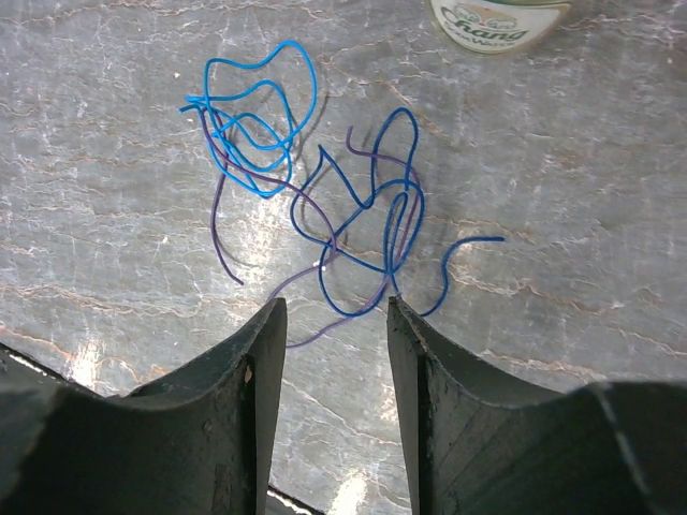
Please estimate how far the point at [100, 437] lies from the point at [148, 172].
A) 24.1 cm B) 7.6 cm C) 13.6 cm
A)
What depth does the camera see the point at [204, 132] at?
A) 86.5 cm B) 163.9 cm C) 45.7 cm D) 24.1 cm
D)
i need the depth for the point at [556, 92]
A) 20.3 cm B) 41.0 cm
A)
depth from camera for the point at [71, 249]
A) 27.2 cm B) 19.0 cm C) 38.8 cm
A)
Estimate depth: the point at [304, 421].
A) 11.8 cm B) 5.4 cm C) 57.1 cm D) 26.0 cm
D)
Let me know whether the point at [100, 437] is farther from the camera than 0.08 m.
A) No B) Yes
A)
